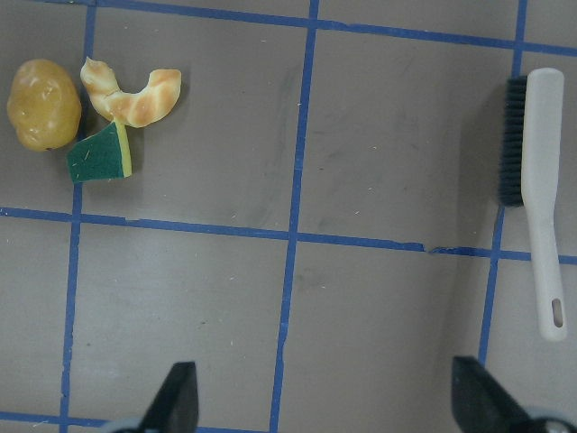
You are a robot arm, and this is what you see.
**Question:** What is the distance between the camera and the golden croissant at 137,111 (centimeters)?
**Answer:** about 43.9 cm

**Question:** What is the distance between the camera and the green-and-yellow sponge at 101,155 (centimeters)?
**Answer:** about 43.6 cm

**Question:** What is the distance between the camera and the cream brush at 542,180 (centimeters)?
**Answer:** about 43.4 cm

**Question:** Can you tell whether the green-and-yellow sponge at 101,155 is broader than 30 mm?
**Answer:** yes

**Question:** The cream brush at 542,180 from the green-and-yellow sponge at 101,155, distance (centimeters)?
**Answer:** about 46.0 cm

